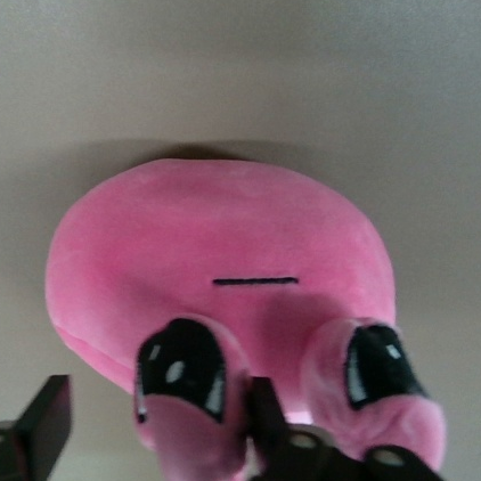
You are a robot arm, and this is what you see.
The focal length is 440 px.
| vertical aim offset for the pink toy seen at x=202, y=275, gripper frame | 48 mm up |
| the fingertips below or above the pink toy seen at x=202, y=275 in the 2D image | below |
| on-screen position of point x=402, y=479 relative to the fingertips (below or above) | below |
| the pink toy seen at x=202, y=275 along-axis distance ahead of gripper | 24 mm |
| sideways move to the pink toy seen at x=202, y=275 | 17 mm right |
